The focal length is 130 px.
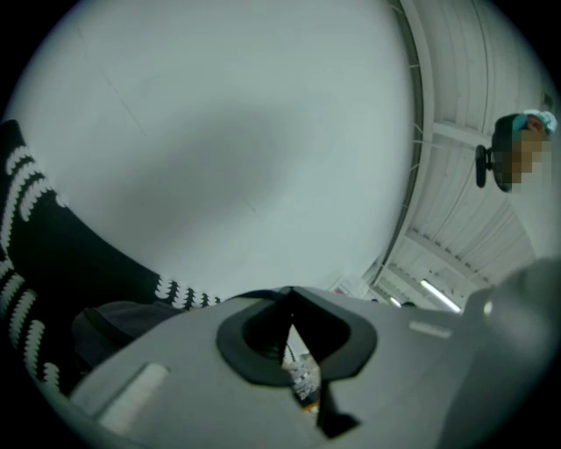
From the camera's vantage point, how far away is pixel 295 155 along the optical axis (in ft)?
1.502

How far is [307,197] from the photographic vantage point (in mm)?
586

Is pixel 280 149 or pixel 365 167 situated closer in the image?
pixel 280 149

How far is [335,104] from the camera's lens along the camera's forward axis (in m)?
0.427

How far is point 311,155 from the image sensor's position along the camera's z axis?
495 mm

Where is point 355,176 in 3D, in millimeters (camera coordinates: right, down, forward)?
(422, -279, 720)

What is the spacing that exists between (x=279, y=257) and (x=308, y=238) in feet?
0.634

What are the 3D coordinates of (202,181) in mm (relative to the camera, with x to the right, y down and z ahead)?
(-236, -117, 334)

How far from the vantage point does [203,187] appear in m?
0.342

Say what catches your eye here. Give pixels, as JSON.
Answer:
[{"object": "thin dark strap", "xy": [259, 293]}]

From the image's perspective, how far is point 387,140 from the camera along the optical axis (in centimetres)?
75.9

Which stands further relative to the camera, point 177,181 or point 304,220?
point 304,220

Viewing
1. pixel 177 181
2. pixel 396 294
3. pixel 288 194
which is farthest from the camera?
pixel 396 294

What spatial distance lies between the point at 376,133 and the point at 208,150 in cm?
94.5

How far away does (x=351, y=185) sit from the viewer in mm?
732

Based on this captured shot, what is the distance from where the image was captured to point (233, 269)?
1.793 feet

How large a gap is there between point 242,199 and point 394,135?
126.6 centimetres

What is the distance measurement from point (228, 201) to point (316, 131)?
0.421 meters
